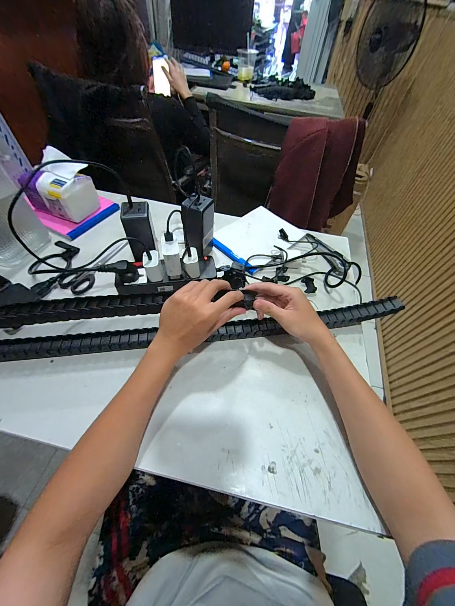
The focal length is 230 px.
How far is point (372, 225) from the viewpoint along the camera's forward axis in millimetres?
2136

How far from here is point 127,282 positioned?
43.7 cm

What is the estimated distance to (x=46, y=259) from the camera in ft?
1.632

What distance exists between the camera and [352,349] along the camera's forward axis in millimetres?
430

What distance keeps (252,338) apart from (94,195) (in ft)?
1.799

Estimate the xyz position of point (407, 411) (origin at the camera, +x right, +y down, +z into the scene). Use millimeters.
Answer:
(828, 502, 1050)

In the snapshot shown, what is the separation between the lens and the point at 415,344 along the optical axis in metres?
1.161

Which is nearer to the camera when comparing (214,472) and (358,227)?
(214,472)

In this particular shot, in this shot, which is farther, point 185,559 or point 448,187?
point 448,187

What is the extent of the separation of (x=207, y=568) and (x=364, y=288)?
1.758 meters

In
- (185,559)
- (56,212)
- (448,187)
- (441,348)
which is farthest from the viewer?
(448,187)

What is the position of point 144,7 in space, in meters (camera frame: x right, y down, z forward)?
(-0.506, -1.800, 1.384)

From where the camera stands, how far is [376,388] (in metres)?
1.265

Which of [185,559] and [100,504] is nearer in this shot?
[100,504]

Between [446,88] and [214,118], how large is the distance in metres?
1.990

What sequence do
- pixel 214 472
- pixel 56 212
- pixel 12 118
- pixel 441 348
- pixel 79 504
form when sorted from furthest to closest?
pixel 441 348
pixel 12 118
pixel 56 212
pixel 214 472
pixel 79 504

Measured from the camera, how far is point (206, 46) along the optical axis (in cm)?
157.2

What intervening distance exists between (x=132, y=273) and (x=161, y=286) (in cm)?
6.0

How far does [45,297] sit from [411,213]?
6.670 ft

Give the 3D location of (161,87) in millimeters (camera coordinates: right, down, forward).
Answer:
(-319, -1052, 1108)

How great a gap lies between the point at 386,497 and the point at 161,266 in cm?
47.4

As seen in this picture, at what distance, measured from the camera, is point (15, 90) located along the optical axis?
0.763 m

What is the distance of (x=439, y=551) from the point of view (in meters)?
0.233
